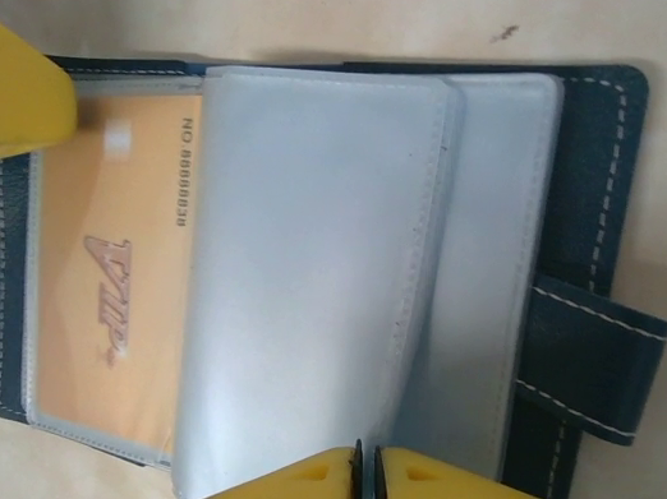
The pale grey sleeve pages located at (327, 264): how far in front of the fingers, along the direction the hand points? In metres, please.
0.021m
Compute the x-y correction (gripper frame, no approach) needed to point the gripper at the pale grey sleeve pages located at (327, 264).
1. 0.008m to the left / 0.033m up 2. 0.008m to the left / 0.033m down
1. 0.008m to the left / 0.033m up
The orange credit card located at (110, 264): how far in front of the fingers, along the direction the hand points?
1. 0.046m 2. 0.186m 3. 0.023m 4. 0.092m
1. 0.046m
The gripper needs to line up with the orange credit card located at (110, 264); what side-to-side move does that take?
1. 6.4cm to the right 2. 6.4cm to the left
2. 6.4cm to the left
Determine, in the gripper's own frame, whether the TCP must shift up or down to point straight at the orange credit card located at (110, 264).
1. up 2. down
1. up
